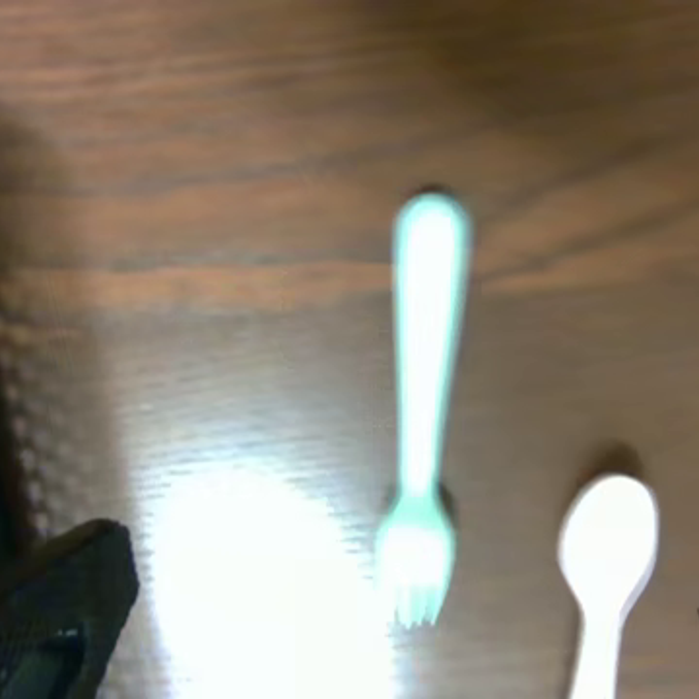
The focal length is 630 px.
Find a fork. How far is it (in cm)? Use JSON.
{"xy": [433, 222], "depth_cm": 21.5}
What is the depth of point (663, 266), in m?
0.23
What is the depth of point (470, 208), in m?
0.22
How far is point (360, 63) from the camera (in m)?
0.21
